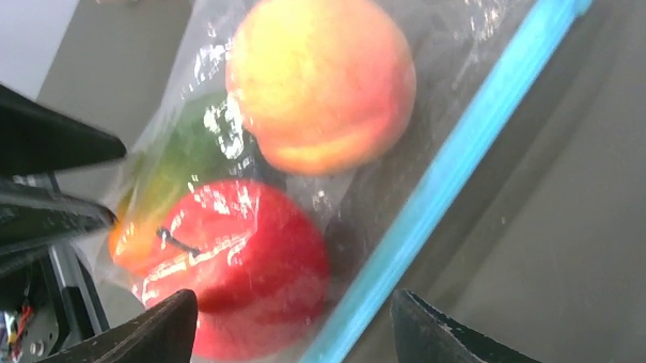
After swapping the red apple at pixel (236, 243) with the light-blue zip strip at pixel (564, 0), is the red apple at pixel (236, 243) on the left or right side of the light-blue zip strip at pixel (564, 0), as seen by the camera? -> right
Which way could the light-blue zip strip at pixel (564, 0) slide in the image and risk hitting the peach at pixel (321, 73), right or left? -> left
